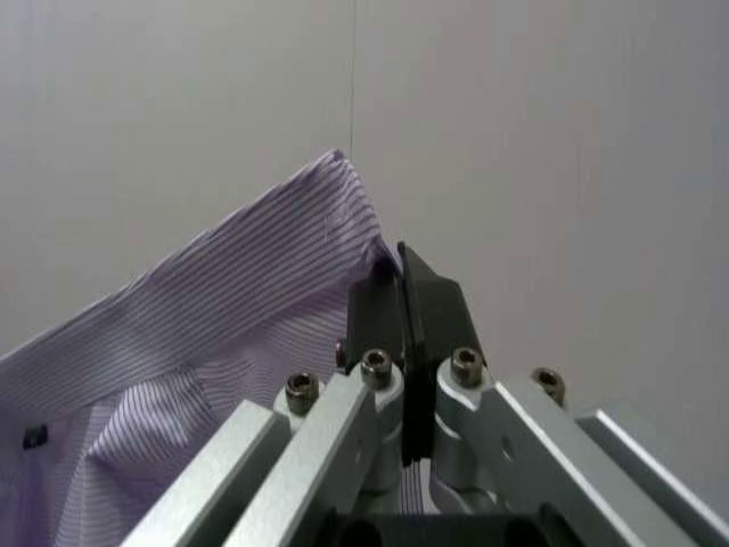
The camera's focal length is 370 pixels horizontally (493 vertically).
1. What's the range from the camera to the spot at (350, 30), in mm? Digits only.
534
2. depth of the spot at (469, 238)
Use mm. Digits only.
431
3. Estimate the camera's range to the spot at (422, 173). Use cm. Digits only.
46.5
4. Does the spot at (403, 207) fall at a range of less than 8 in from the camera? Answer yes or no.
no
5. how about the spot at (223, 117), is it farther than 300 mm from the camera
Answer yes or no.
yes
